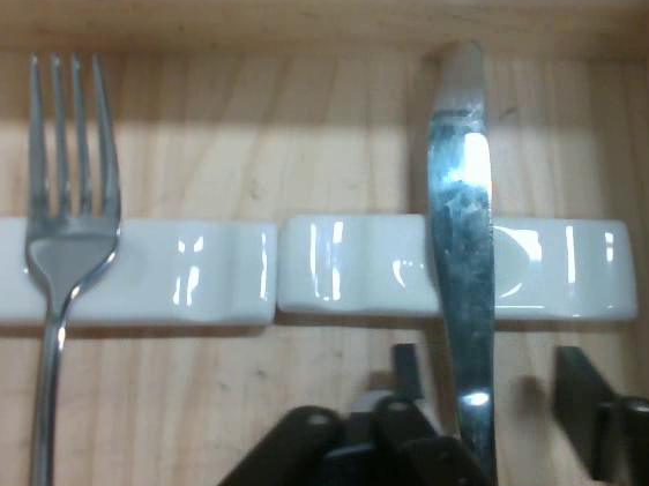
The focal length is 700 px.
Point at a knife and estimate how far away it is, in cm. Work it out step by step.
Pixel: (460, 182)
Endpoints: (434, 264), (493, 262)
Span in pixels = sqrt((493 - 434)**2 + (264 - 262)**2) = 59 px
True span ~ 1.8 cm
Depth = focal length * true span / span in pixels = 700 * 1.8 / 59 = 21.4 cm
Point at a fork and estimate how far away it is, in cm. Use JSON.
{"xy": [71, 248], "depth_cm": 21.2}
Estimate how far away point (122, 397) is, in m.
0.214
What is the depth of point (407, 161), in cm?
24.3
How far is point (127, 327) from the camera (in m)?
0.220
